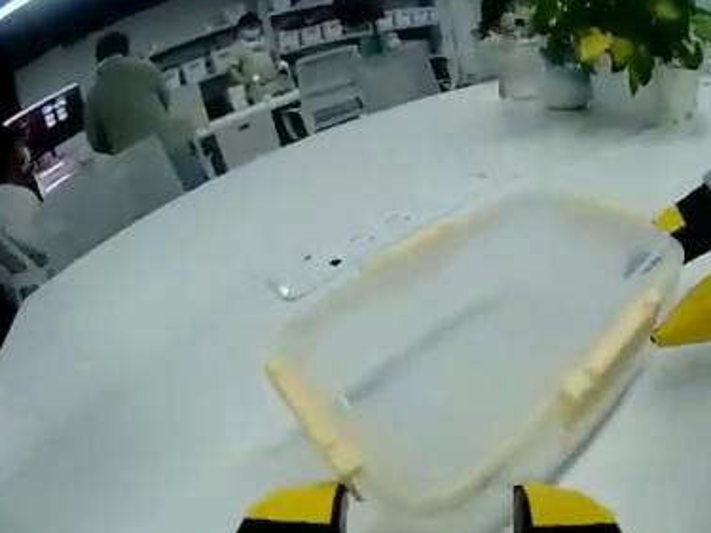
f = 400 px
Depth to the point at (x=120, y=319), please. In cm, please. 39.7
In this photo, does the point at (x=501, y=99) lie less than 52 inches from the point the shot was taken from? Yes.
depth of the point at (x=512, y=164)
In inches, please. 17.8
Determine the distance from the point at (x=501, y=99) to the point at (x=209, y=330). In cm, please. 83.4
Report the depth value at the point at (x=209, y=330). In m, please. 0.316
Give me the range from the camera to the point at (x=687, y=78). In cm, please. 42.0
